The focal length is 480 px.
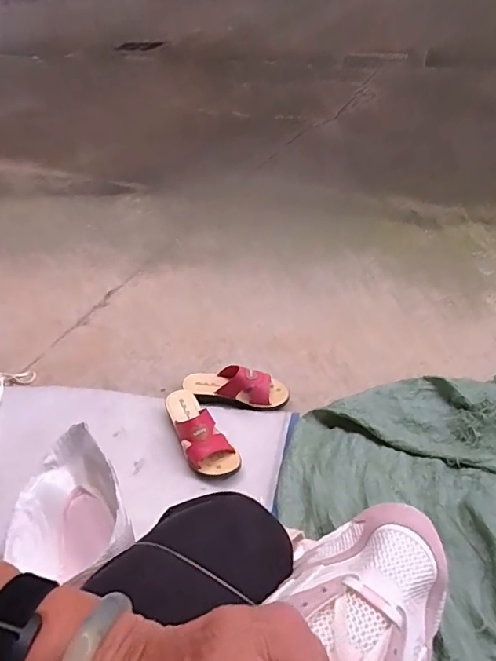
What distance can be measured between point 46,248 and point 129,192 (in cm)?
48.1

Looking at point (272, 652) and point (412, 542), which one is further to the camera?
point (412, 542)

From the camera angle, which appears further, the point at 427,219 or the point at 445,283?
the point at 427,219

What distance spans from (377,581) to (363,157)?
6.437 ft

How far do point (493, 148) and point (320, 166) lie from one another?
0.64 meters

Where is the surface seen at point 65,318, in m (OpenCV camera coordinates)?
(-0.509, -0.034, 1.339)

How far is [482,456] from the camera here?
2.903 ft

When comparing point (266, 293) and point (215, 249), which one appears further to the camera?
point (215, 249)

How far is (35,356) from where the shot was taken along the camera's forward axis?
49.11 inches

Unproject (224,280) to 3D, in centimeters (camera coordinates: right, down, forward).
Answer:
(-6.9, -14.4, 139.0)

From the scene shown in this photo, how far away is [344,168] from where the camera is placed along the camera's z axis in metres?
1.94

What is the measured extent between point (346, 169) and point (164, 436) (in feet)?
4.56

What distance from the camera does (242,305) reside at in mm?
1303

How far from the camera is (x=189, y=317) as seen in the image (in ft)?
4.35

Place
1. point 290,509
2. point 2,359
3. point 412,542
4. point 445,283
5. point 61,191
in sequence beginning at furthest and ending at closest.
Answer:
point 61,191
point 445,283
point 2,359
point 290,509
point 412,542

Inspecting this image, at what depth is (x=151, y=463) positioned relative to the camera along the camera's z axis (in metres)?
0.95

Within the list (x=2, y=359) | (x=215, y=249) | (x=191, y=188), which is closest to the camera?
(x=2, y=359)

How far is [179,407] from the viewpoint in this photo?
3.290 ft

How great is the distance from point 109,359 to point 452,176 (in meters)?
1.45

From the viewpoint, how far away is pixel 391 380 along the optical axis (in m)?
1.06

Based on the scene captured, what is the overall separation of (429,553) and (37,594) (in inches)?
10.08

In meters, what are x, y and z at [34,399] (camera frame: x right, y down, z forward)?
(-0.488, 0.158, 1.094)

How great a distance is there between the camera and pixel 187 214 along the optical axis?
1721mm
